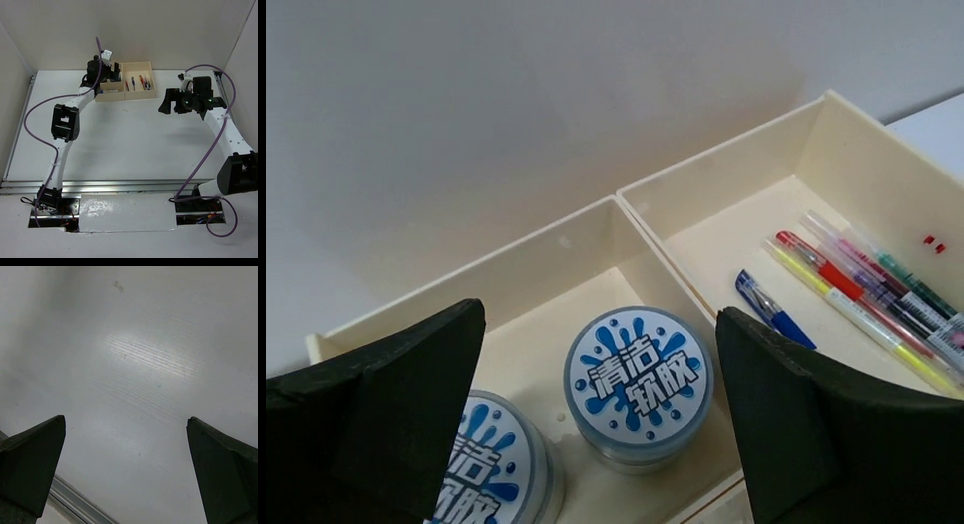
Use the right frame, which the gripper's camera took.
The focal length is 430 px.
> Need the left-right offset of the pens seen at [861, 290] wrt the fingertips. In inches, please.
Right: 6.4 inches
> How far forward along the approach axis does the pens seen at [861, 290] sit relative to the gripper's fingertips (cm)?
7.9 centimetres
